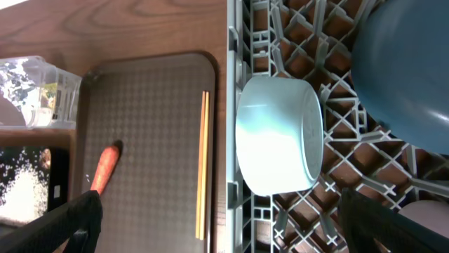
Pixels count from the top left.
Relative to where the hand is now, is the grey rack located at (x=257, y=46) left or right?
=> right
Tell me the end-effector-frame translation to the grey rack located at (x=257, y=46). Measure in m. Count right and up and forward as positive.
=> [0.054, 0.036, 0.309]
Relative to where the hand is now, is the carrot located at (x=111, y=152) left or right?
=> left
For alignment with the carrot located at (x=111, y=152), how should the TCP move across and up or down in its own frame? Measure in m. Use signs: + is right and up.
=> [-0.208, -0.149]
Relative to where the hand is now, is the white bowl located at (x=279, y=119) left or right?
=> right
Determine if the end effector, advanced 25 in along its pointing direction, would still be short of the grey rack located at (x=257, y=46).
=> No.
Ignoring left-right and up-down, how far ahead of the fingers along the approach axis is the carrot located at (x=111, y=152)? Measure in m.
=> 0.289
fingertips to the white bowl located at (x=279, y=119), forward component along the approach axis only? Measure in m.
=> 0.090
